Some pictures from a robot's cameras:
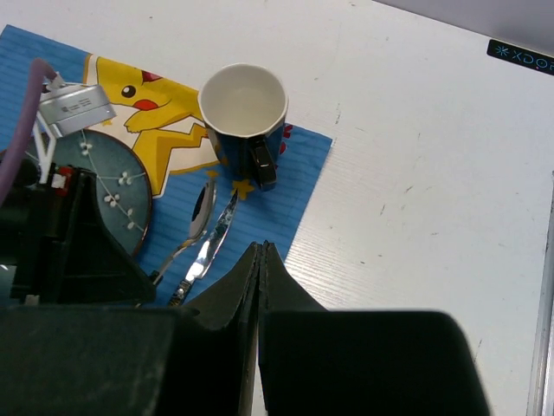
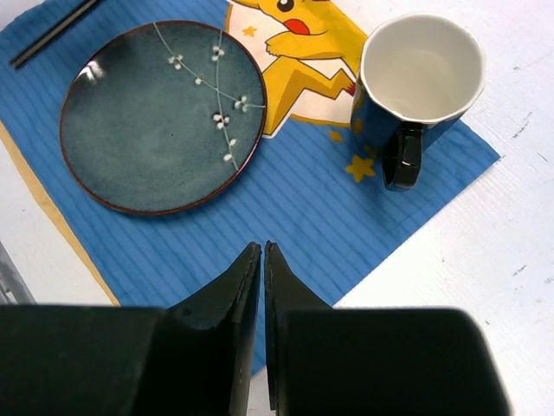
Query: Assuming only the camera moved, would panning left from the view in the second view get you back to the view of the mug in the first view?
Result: no
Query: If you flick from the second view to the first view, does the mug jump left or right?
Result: left
